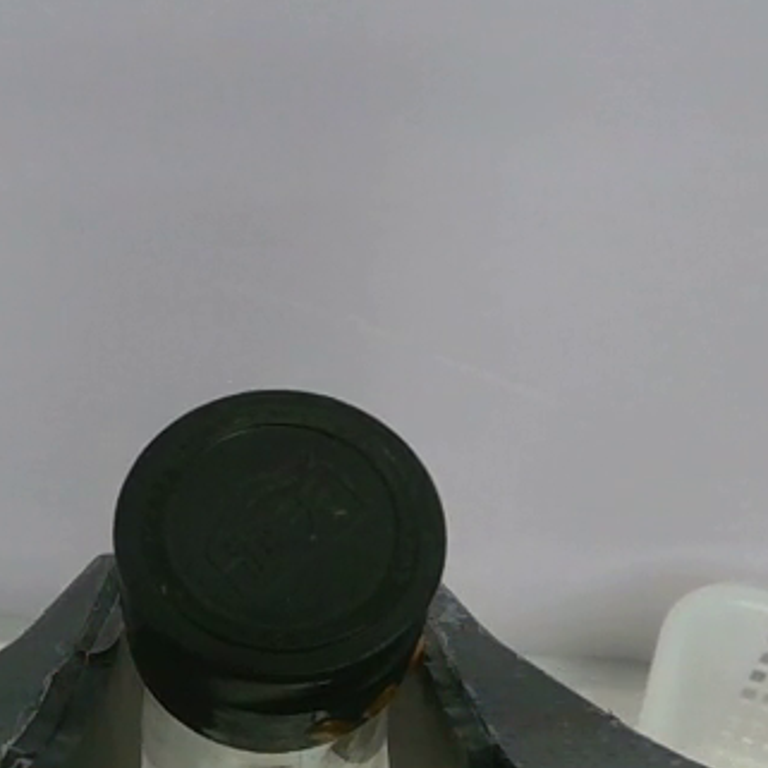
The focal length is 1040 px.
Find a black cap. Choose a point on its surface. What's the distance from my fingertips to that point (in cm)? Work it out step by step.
Where the fingertips would meet: at (273, 581), depth ≈ 14.9 cm
Black cap: at (281, 522), depth ≈ 10.2 cm
Ahead = object depth − fingertip depth = 10.2 − 14.9 = -4.7 cm
Right of the fingertips ≈ 0.1 cm
Down from the fingertips ≈ -1.2 cm
Distance = √(ahead² + right² + down²) = √((-4.7)² + 0.1² + (-1.2)²) = 4.9 cm
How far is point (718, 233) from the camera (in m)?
0.351
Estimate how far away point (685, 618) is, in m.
0.487
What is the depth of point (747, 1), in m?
0.287
